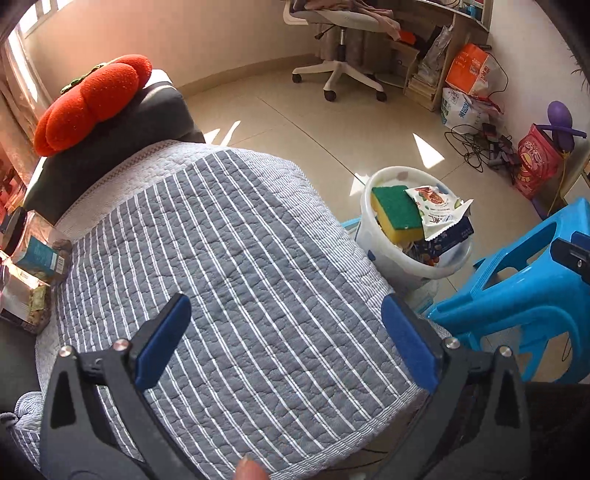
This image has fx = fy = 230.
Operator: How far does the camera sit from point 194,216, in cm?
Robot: 33.5
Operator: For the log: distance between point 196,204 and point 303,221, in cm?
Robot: 17.4
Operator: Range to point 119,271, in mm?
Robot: 291
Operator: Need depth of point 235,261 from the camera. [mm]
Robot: 296
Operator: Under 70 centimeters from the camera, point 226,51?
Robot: No.
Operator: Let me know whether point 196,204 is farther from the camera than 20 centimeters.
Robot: Yes.
